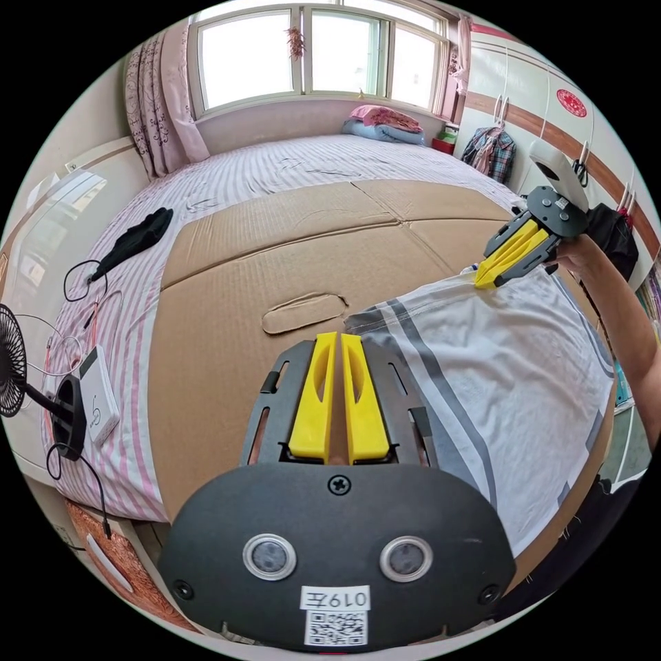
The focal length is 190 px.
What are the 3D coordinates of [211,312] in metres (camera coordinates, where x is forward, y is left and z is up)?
(0.294, 0.211, 0.038)

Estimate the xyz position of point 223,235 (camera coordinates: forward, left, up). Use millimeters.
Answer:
(405, 280, 253)

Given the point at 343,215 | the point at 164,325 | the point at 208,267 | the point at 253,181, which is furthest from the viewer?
the point at 253,181

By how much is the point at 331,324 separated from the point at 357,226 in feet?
0.892

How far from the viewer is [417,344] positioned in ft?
0.845

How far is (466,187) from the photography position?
74.9 centimetres

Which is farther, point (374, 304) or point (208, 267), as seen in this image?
point (208, 267)

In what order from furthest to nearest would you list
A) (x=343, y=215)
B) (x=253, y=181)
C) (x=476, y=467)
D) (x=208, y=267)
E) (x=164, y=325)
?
1. (x=253, y=181)
2. (x=343, y=215)
3. (x=208, y=267)
4. (x=164, y=325)
5. (x=476, y=467)

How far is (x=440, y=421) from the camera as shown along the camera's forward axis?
20.6cm

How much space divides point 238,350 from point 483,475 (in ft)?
1.259

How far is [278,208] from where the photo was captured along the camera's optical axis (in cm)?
45.2

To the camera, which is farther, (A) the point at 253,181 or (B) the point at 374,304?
(A) the point at 253,181

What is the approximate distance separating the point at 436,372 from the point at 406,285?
0.160 m

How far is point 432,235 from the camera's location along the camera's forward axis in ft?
1.324

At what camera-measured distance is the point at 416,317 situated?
10.97 inches

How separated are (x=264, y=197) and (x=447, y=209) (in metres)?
0.597

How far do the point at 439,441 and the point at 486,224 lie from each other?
0.701 metres

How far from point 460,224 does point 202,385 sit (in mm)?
732

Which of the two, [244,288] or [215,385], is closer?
[215,385]

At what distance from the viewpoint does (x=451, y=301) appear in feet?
0.978

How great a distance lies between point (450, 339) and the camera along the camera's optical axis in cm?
26.2

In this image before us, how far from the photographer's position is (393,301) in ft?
0.944

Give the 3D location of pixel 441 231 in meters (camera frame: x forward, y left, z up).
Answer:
(0.416, -0.280, 0.268)
